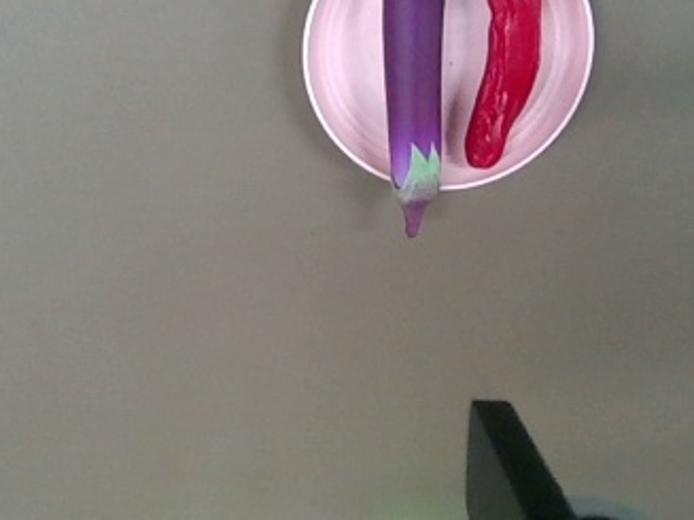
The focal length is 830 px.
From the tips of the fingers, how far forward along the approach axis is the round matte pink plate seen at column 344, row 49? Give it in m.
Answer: 0.423 metres.
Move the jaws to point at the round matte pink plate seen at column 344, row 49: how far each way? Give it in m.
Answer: Right by 0.056 metres / up by 0.088 metres.
